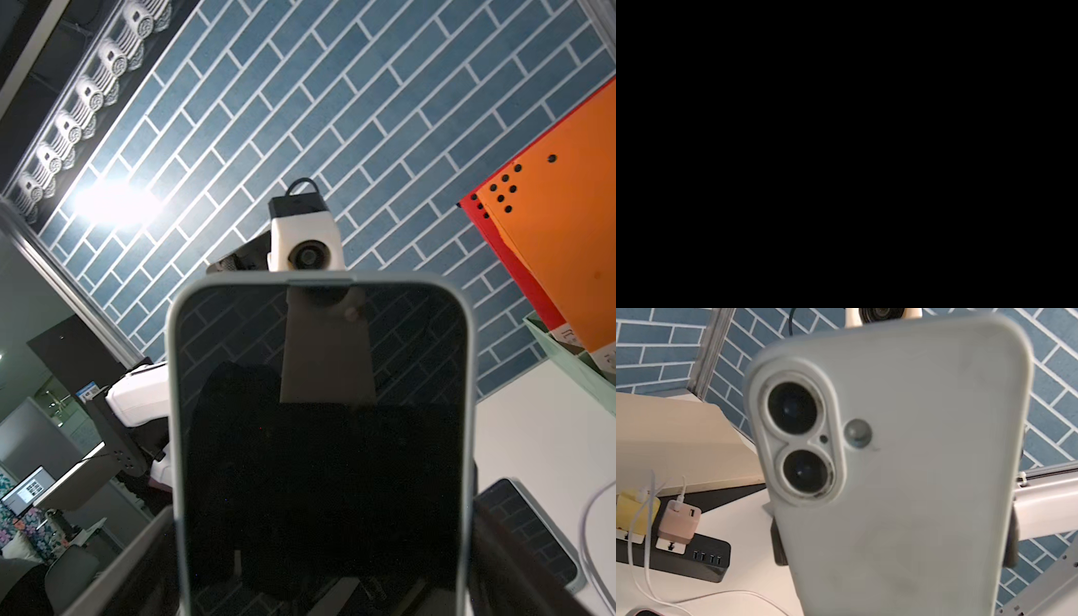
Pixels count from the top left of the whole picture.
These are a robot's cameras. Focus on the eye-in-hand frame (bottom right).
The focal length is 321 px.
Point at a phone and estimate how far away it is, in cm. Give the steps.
Location: (893, 512)
Edges: (777, 528), (1012, 500)
Span in pixels = √((1012 - 777)² + (528 - 500)²) = 237 px
Actual span ≈ 7.6 cm
Depth = focal length × actual span / span in pixels = 321 × 7.6 / 237 = 10.3 cm
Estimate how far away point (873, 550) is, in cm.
11.3
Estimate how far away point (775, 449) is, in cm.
9.7
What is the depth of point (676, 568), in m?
0.419
